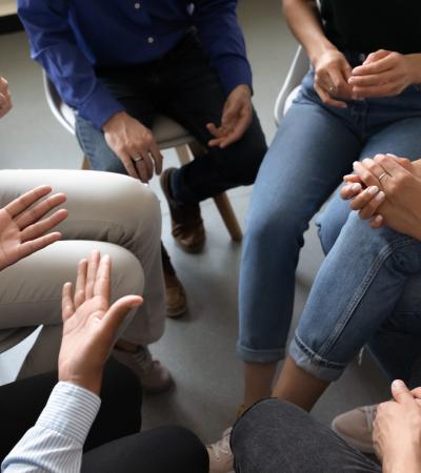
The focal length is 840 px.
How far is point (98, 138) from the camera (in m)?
1.947
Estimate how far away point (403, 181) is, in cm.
156.7
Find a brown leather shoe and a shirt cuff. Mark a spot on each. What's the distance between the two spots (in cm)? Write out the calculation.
Brown leather shoe: at (184, 219), depth ≈ 230.2 cm
Shirt cuff: at (69, 411), depth ≈ 130.5 cm
Gap across the image ≈ 35.2 cm
Depth gap = 230.2 - 130.5 = 99.7 cm
Total distance = sqrt(gap across the image^2 + depth gap^2) = sqrt(35.2^2 + 99.7^2) = 105.7 cm
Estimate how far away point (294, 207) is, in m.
1.713
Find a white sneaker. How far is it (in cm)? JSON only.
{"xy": [357, 428], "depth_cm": 177.4}
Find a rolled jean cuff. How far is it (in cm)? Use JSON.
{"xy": [314, 362], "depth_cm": 159.9}
